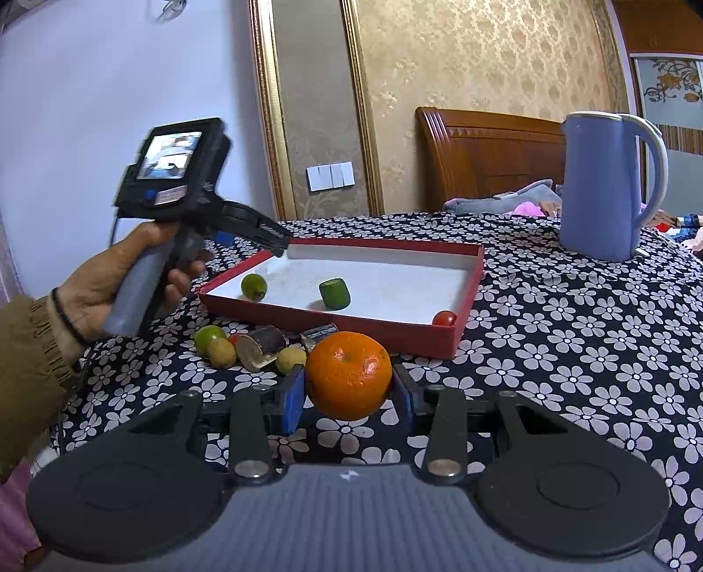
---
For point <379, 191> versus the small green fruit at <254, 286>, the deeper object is point <379, 191>.
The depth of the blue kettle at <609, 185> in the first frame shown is 36 cm.
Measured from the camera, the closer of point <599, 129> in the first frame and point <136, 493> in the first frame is point <136, 493> in the first frame.
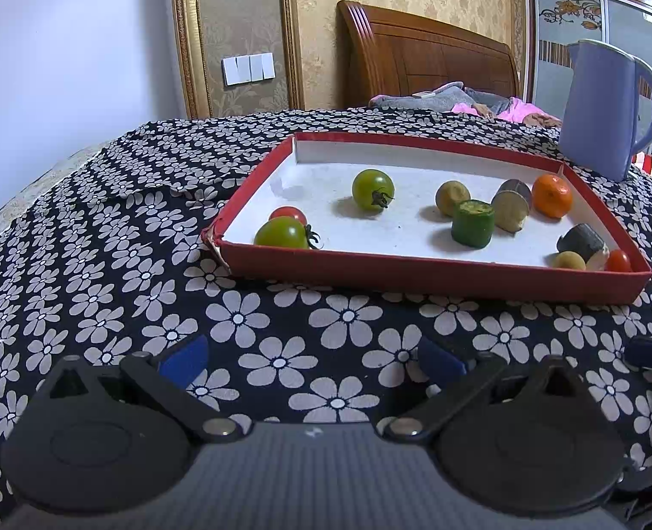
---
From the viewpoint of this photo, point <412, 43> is 113 cm away.
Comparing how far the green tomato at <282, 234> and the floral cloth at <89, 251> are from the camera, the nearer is the green tomato.
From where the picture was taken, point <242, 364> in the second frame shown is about 15 cm away.
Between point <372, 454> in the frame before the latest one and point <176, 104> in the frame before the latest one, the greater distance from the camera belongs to point <176, 104> in the frame before the latest one.
